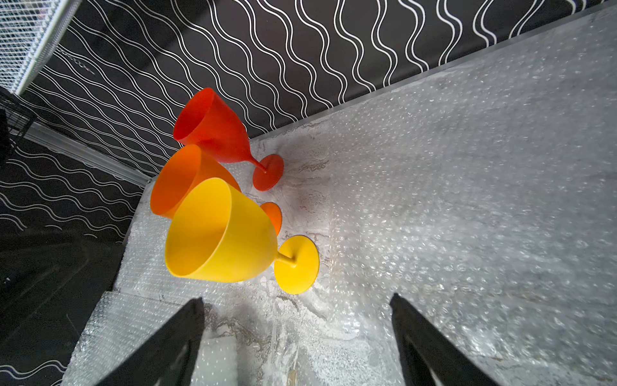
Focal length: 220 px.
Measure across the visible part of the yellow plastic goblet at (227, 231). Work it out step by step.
Physical size ≈ 18.0 cm
Opposite edges: (171, 223), (314, 245)
Size in pixels = √((314 − 171)² + (245 − 223)²) = 145 px
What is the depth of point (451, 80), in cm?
29.8
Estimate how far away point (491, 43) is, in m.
0.298
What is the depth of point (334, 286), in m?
0.270
